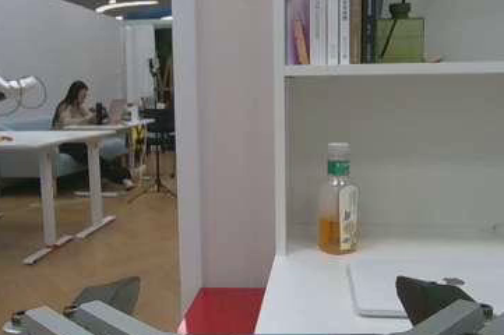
will need to grip the bottle seen at <339, 194>, how wide is it
In millimetres, please. Just the number.
68
Determine the length of the bottle seen at <339, 194>. In millimetres, please. Just the number.
205
